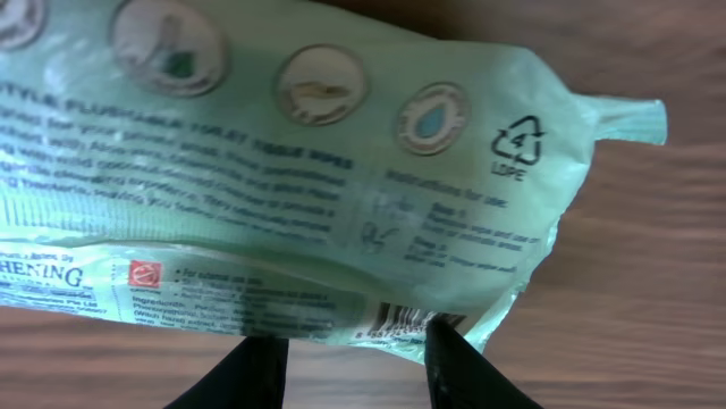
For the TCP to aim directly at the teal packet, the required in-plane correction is 1.1 cm to the left and 4.9 cm up.
